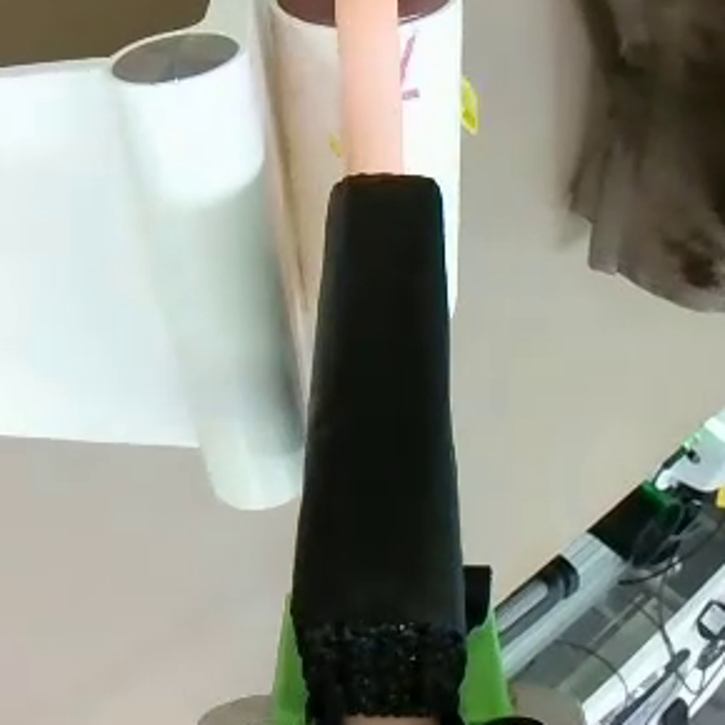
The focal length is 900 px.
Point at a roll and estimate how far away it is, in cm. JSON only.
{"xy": [191, 101], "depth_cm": 14.3}
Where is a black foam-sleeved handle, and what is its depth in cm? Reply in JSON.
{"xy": [378, 513], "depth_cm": 10.6}
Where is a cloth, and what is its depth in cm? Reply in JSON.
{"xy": [723, 11], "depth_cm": 27.7}
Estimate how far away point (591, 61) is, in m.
0.346
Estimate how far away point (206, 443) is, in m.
0.203
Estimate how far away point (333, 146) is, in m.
0.169
